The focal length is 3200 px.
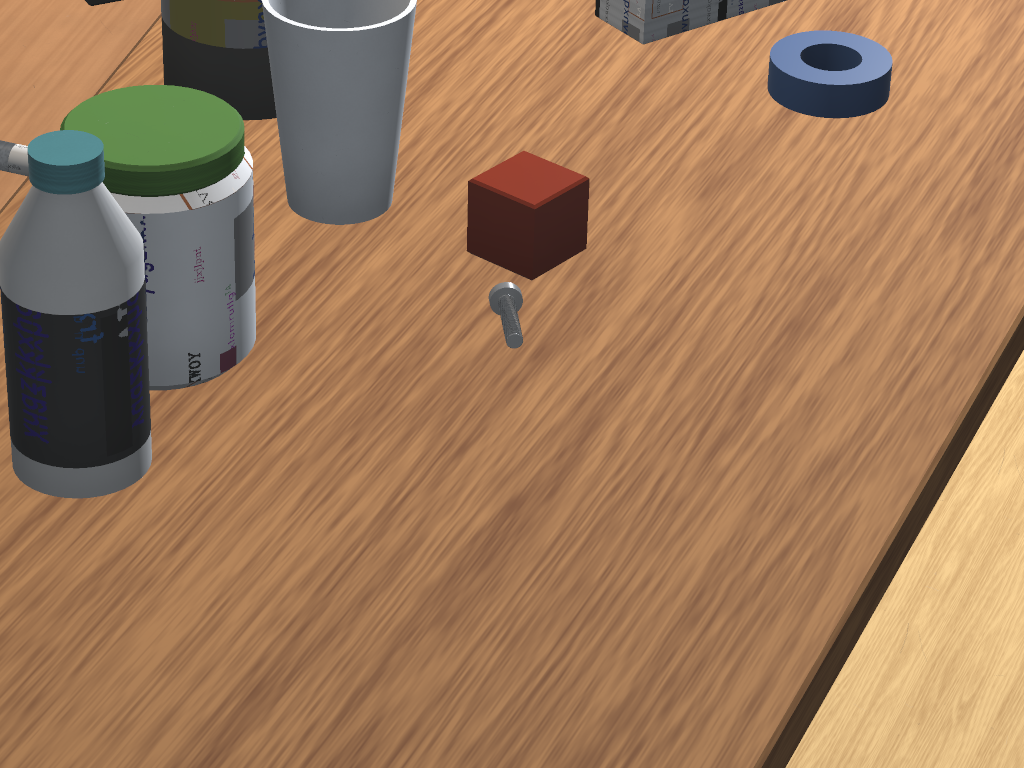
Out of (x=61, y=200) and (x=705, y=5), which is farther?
(x=705, y=5)

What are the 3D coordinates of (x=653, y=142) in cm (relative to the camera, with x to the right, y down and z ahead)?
(7.1, -12.1, 160.1)

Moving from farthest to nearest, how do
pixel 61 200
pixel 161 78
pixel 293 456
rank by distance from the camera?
1. pixel 161 78
2. pixel 293 456
3. pixel 61 200

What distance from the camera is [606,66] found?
1.672m

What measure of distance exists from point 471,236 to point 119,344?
253mm

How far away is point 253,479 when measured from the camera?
4.383 feet

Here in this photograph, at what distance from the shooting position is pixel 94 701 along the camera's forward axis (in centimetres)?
120.6

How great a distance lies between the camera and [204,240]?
1355 millimetres

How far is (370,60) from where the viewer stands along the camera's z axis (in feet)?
4.821

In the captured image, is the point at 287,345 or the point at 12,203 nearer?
the point at 287,345

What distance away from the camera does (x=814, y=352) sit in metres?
1.434

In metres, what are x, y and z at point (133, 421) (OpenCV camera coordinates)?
(-0.156, 0.015, 1.316)

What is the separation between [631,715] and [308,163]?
15.77 inches

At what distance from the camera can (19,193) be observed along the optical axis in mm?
1539

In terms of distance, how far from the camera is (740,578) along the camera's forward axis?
1285 mm

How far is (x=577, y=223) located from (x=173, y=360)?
219 mm

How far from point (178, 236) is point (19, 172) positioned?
0.735ft
